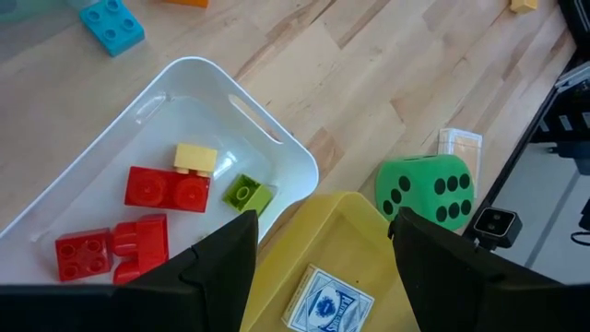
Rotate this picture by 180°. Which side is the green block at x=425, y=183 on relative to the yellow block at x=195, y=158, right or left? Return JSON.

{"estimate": "left"}

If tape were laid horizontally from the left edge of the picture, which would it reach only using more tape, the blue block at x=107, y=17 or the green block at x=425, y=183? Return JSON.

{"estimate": "the green block"}

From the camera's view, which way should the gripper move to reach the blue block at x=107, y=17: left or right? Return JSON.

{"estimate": "left"}

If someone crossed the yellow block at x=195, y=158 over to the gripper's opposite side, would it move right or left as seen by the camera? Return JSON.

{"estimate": "right"}

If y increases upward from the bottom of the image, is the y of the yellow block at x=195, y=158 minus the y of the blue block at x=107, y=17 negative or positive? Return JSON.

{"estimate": "negative"}

